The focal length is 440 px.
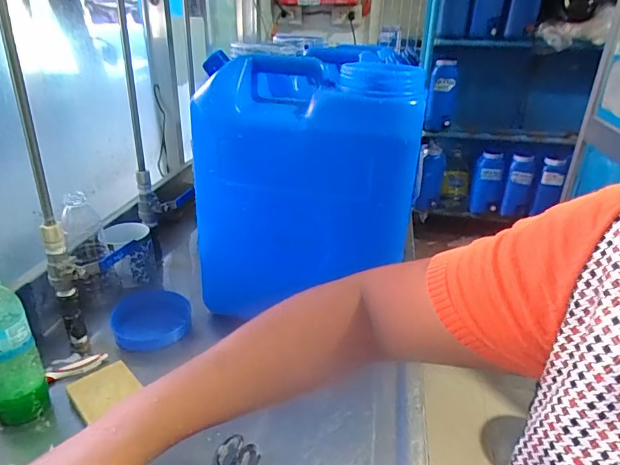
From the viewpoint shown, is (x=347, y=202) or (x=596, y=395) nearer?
(x=596, y=395)

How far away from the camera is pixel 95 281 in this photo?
2.425 ft

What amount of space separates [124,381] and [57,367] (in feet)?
0.418

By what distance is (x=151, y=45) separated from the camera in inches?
51.83

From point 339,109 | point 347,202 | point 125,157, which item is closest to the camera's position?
point 339,109

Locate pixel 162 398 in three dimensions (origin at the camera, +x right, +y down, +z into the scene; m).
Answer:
(-0.098, 0.111, 0.291)

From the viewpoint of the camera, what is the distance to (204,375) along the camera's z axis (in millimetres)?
307

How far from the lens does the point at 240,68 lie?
1.932ft

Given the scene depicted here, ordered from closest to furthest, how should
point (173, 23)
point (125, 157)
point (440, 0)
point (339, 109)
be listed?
point (339, 109) < point (125, 157) < point (173, 23) < point (440, 0)

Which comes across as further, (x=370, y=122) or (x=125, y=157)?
(x=125, y=157)

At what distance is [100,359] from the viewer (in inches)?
25.75

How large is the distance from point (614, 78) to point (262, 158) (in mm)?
1749

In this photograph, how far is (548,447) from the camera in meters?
0.215

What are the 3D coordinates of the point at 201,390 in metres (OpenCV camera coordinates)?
(-0.075, 0.109, 0.302)

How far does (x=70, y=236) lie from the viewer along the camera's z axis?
0.736 m

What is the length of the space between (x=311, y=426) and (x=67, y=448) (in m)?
0.360

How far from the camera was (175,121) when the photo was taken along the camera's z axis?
122.8 centimetres

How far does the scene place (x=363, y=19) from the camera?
1.834m

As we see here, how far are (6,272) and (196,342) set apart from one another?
0.335m

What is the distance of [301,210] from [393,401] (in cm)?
29.4

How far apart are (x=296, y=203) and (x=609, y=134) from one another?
5.766 feet

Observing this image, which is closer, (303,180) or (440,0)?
(303,180)

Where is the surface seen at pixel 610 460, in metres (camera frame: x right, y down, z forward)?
(0.137, 0.104, 0.200)
